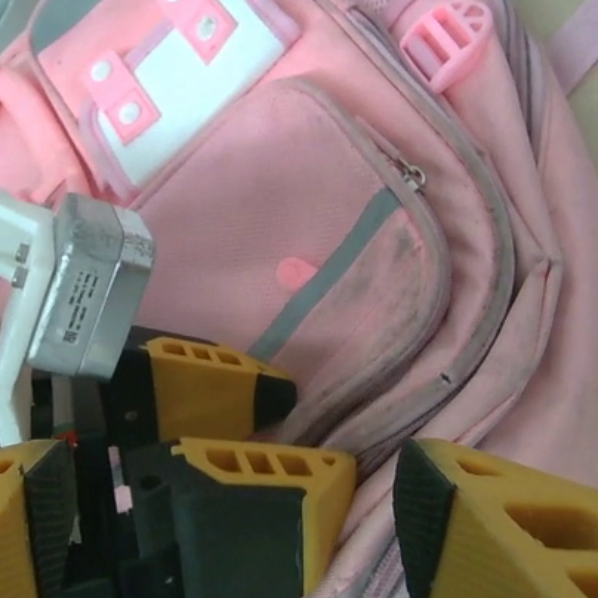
Along where the gripper points, the separation between its tips and the bag at (338,187) is 6 in.
To center on the bag at (338,187), the arm must translate right.
